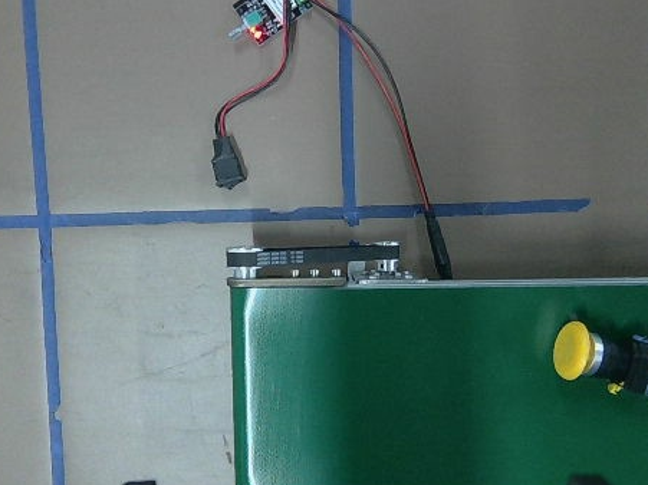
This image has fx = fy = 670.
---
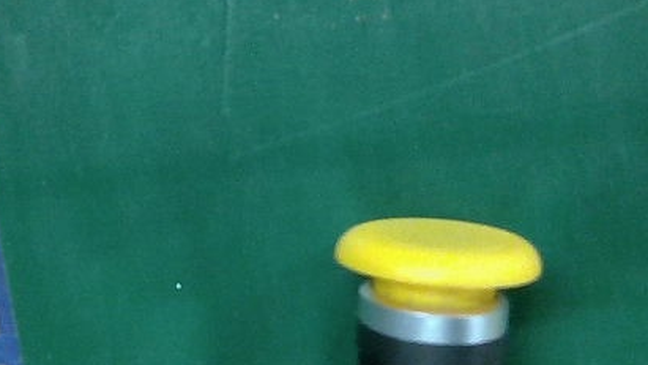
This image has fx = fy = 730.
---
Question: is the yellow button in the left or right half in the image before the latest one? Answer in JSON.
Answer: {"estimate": "right"}

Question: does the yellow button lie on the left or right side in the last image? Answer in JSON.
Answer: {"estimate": "right"}

